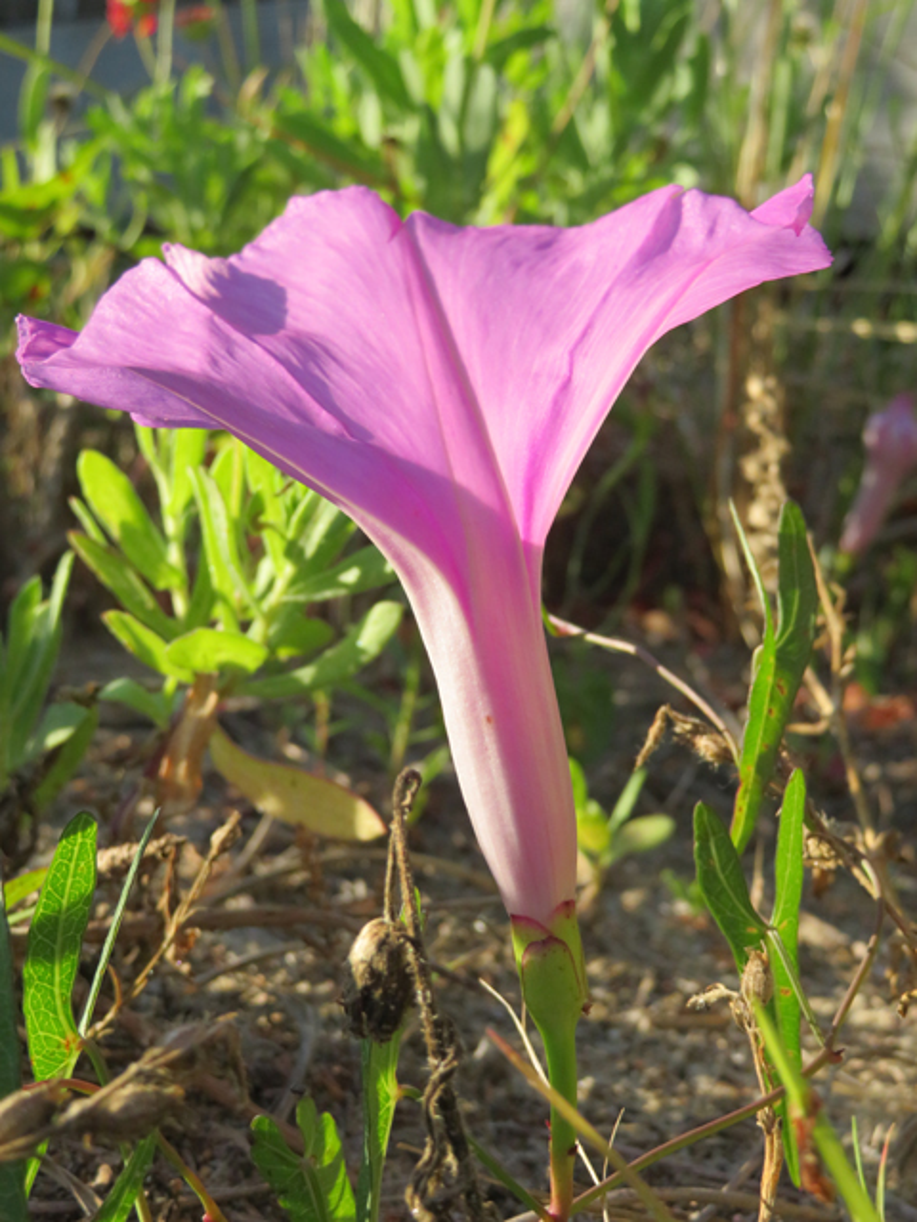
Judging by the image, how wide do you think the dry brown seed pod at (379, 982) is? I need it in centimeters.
0.6cm
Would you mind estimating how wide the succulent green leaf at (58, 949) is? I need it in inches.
0.2in
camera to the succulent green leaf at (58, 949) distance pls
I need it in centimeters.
19.2cm
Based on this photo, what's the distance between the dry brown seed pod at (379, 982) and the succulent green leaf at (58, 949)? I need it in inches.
1.6in
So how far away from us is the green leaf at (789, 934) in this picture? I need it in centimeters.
19.0cm
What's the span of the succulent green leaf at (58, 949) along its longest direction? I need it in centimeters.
2.9cm
